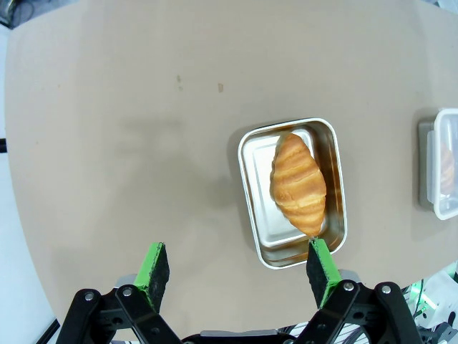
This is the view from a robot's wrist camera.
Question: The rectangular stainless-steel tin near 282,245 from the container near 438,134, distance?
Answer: Roughly 0.308 m in a straight line.

